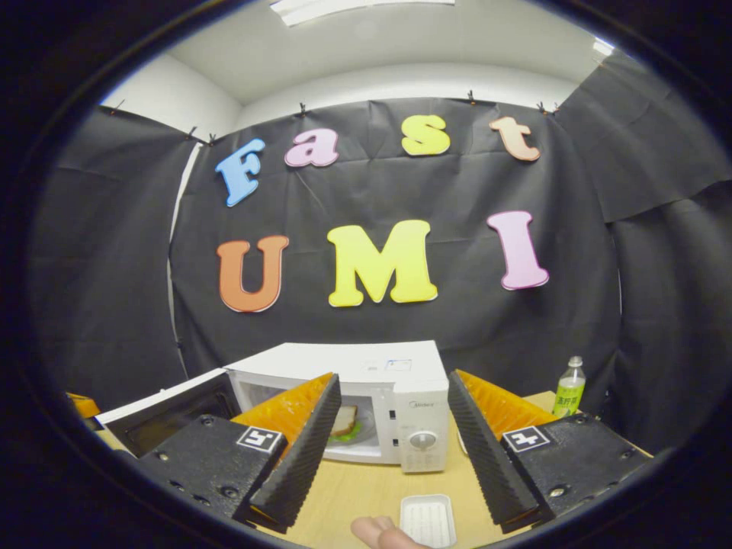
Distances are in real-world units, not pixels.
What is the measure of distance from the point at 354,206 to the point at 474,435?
0.811 meters

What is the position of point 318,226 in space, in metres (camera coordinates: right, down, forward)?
(-0.164, -0.187, 0.807)

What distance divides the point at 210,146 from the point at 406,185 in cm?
94.4

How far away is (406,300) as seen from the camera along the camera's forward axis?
735mm

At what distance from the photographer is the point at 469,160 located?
745 mm

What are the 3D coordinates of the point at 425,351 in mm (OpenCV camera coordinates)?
(131, 199, 513)

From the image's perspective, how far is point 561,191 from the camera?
2.051ft

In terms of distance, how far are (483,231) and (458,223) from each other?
8.8 centimetres

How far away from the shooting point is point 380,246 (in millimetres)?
776

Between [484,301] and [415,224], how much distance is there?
1.162 ft

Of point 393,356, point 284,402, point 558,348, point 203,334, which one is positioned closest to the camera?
point 284,402

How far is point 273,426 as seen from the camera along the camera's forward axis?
8.4 centimetres

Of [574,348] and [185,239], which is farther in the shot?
[185,239]

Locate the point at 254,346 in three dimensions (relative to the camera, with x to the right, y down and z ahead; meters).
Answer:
(-0.392, 0.277, 0.746)

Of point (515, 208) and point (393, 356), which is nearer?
point (393, 356)

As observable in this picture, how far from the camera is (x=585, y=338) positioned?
21.50 inches

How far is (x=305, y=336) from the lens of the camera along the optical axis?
752 millimetres

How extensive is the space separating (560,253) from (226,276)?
1.167m

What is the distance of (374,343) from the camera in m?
0.734

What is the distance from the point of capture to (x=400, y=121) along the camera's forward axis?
82.3 cm

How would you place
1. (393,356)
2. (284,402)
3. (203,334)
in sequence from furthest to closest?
(203,334)
(393,356)
(284,402)

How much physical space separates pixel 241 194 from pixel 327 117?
0.541 meters

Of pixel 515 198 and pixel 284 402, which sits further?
pixel 515 198
